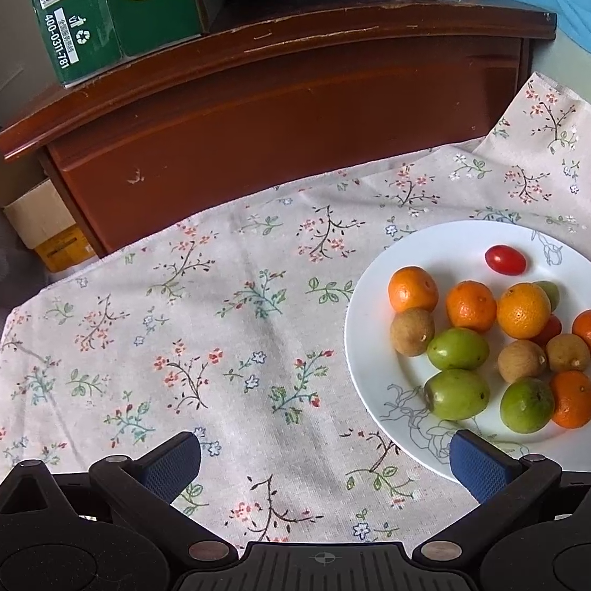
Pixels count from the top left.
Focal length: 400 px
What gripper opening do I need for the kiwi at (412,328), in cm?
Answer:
2.6 centimetres
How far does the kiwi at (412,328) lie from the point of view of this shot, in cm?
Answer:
22.1 centimetres
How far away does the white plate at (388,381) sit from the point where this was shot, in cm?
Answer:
22.3 centimetres
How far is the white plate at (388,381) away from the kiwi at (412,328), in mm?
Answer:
33 millimetres
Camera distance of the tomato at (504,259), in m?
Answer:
0.255 metres
